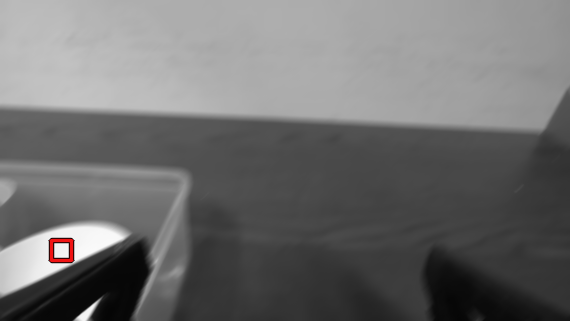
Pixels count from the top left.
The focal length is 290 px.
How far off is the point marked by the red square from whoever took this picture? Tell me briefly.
22.4 centimetres from the camera.
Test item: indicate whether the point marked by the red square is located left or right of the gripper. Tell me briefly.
Left, that's it.
